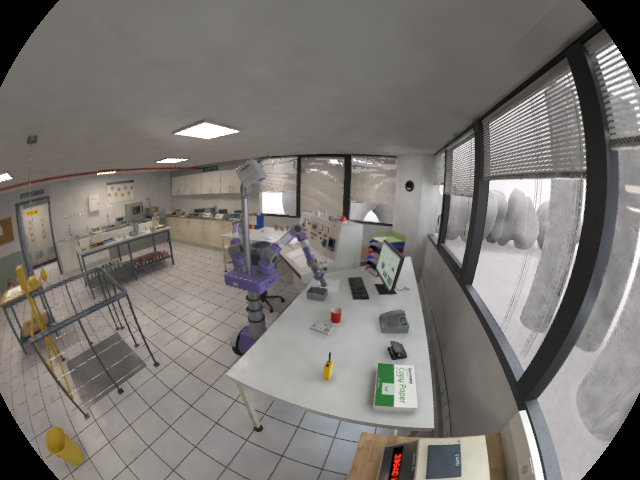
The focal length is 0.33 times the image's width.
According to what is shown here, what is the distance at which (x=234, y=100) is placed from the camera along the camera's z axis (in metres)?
1.316

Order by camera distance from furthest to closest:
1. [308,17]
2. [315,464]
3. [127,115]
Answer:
1. [127,115]
2. [315,464]
3. [308,17]

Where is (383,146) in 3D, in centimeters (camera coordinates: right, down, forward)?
(102.0, -150.2, 310.5)

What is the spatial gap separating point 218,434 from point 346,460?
98.1cm

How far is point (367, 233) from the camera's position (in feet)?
14.710

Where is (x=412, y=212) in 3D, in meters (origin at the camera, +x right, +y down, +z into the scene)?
(1.684, -0.501, 3.622)

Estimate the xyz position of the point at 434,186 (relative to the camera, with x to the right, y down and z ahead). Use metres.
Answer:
(1.979, -0.924, 3.251)

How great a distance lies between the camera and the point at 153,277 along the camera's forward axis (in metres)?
3.474

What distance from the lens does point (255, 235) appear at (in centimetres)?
402.4

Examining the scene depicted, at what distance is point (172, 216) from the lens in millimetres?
5634

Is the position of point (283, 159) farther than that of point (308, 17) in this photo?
Yes

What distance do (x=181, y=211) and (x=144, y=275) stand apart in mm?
3002

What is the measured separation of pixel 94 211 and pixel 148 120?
210.48 inches

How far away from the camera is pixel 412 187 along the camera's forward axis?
3516 millimetres

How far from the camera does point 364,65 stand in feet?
2.811

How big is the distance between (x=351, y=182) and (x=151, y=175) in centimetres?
649.0

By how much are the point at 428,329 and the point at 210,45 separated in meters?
3.237

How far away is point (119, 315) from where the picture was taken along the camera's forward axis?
209.8 cm

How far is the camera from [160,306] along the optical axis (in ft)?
8.503

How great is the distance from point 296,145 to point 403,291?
2.859 meters

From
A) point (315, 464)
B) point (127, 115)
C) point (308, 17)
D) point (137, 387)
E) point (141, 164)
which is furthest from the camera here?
point (141, 164)

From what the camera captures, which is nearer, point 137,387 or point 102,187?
point 137,387

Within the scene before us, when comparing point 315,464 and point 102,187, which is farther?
point 102,187
